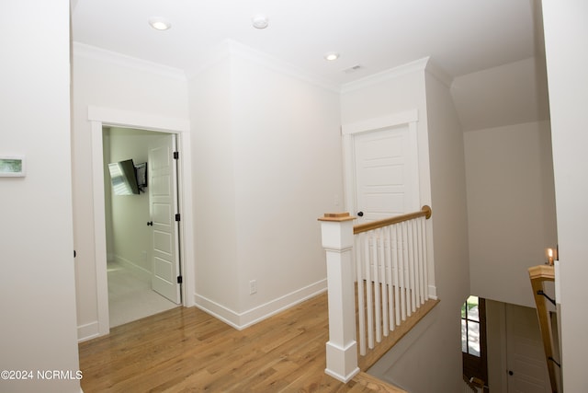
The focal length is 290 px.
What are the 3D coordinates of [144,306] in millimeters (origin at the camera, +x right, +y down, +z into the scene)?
(-1756, 1286, 3379)

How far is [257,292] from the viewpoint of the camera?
2889 mm

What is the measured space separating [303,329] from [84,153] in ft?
8.54

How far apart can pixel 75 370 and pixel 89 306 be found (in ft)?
4.37

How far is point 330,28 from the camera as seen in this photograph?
8.44ft

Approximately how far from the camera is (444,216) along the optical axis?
3641 mm

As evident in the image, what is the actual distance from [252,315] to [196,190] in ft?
4.83

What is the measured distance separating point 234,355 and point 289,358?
44 cm

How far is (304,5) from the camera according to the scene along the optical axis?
2.25 metres

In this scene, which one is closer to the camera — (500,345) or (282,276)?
(282,276)

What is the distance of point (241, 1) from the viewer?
84.9 inches

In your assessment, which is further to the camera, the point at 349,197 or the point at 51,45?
the point at 349,197

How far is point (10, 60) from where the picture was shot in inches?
53.9

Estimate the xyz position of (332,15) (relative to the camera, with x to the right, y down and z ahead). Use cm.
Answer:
(32, -151, 239)

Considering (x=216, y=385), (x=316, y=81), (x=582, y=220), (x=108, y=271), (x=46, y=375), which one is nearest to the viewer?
(x=582, y=220)

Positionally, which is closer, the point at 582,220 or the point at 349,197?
the point at 582,220

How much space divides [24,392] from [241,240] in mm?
1682

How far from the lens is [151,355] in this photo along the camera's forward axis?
2.31 metres

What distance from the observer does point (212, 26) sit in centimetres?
245

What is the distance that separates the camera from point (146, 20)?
2336 millimetres

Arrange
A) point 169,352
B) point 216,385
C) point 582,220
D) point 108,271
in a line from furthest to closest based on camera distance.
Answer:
point 108,271, point 169,352, point 216,385, point 582,220

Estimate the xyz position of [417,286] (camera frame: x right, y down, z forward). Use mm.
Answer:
(1321, 963, 3070)

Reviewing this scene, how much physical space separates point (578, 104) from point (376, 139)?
2.65 metres
